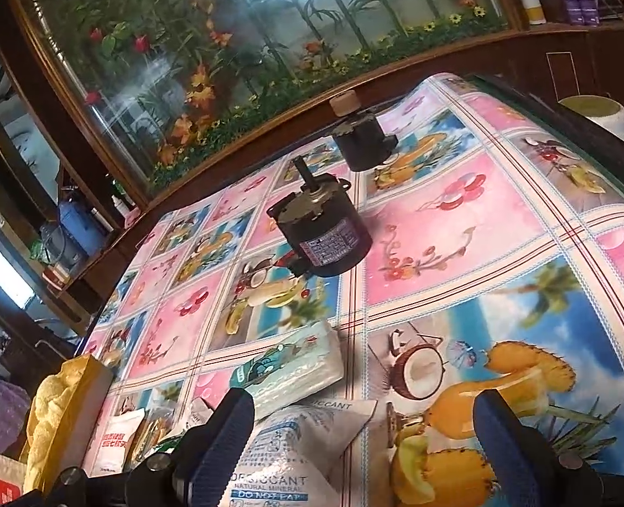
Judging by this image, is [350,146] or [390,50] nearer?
[350,146]

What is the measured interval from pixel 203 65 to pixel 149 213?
744 mm

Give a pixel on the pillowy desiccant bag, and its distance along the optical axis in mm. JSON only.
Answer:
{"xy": [292, 455], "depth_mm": 128}

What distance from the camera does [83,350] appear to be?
524 mm

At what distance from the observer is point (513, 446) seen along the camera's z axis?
66mm

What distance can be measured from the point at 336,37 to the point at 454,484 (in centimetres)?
140.4

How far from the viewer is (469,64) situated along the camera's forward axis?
1.038 m

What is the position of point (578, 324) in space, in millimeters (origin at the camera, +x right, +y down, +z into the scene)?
(125, 30, 122)

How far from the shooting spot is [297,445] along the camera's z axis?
0.438ft

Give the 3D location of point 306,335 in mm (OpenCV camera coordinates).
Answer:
(-4, 50, 204)

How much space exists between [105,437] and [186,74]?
1.389 meters

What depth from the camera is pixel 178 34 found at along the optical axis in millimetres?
1126

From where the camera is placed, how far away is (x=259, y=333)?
26.7cm

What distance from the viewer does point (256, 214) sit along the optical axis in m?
0.482

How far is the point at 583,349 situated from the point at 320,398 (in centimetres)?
14.6

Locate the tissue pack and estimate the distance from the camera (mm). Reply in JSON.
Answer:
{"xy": [292, 367], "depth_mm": 169}

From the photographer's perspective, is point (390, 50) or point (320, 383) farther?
point (390, 50)

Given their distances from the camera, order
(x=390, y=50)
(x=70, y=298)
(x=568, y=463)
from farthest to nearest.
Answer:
(x=70, y=298) → (x=390, y=50) → (x=568, y=463)

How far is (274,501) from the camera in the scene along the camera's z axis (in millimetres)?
117
